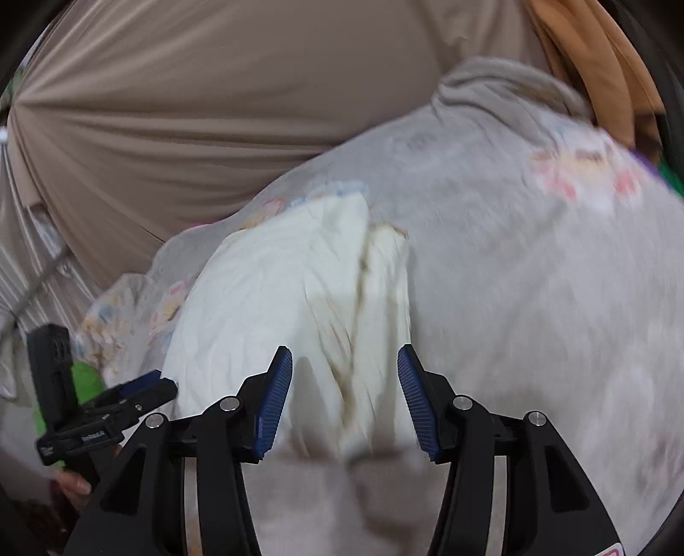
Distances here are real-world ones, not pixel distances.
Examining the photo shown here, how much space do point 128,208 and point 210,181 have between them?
13.43 inches

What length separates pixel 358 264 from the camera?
202 mm

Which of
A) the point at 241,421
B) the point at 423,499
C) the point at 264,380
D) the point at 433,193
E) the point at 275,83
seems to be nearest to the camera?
the point at 241,421

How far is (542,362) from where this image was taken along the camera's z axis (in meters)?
0.148

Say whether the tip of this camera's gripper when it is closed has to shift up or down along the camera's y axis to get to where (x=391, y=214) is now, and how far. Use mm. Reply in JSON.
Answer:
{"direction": "up", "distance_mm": 142}

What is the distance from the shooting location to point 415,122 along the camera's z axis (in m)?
0.499

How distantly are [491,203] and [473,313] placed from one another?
169mm

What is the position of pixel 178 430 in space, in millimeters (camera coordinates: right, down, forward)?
(-54, 47, 65)

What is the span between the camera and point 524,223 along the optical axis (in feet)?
0.786

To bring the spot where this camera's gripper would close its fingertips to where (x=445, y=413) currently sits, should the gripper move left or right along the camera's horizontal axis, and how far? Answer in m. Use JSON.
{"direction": "right", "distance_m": 0.032}

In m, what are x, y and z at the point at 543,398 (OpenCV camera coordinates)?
(0.139, 0.077, 0.131)

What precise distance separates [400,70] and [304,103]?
0.245 m

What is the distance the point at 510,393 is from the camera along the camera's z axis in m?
0.148

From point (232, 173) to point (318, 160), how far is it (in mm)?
238

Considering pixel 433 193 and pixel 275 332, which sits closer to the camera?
pixel 275 332

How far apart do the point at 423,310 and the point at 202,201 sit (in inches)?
27.83

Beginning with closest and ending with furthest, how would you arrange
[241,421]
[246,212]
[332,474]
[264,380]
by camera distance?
[241,421] < [264,380] < [332,474] < [246,212]

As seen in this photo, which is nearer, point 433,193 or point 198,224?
point 433,193

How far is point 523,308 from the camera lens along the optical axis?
18.4 centimetres

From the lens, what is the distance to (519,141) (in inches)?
12.74

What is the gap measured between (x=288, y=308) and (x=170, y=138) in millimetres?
656

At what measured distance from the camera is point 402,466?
15.0 cm

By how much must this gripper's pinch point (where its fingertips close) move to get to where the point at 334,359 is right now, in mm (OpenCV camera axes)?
(-6, 9, 35)

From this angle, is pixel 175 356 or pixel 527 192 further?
pixel 527 192

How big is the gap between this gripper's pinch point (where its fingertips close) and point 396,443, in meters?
0.088

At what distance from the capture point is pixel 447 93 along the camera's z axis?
16.98 inches

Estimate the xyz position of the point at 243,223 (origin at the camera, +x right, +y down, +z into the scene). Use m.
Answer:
(-0.238, -0.152, 0.588)
